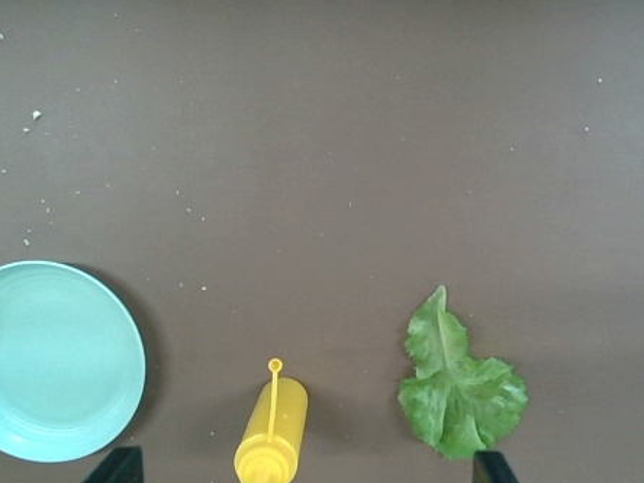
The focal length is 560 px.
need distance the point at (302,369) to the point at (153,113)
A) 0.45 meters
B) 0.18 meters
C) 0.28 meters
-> C
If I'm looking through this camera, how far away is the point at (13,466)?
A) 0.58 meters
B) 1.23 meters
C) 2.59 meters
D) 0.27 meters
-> A
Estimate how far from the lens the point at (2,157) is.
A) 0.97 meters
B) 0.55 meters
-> B
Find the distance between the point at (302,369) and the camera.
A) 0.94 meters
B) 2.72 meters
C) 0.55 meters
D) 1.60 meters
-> C
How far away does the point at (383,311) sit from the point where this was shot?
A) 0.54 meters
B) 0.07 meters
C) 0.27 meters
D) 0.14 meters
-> A
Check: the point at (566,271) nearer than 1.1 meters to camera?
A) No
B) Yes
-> B
